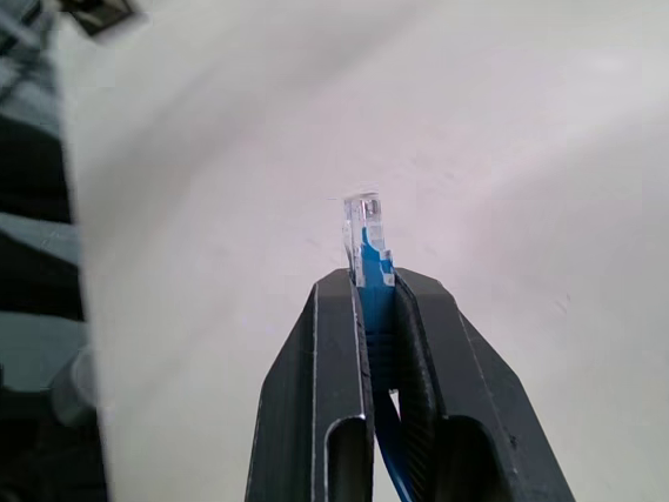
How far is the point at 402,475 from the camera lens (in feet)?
0.239

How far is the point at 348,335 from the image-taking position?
0.069 m

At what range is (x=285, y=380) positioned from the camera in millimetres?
66

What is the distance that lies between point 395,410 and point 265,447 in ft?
0.083

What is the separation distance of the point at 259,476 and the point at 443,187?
153mm

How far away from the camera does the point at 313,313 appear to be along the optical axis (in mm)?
74

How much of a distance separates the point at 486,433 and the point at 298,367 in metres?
0.026

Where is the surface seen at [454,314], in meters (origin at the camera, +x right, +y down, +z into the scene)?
(0.019, 0.010, 0.074)

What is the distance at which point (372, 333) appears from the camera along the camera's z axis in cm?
8.2

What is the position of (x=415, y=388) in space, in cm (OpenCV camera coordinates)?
(1.2, 2.0, 6.7)

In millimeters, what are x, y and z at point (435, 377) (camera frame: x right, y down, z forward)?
(14, 17, 63)

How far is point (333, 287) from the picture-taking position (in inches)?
3.22

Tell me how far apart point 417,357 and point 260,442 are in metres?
0.025

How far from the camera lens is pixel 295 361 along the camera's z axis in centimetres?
6.7

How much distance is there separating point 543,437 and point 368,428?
2.3 cm

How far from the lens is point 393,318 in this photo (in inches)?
3.26

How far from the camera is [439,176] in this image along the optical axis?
19.4 centimetres

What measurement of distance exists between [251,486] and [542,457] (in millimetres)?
37
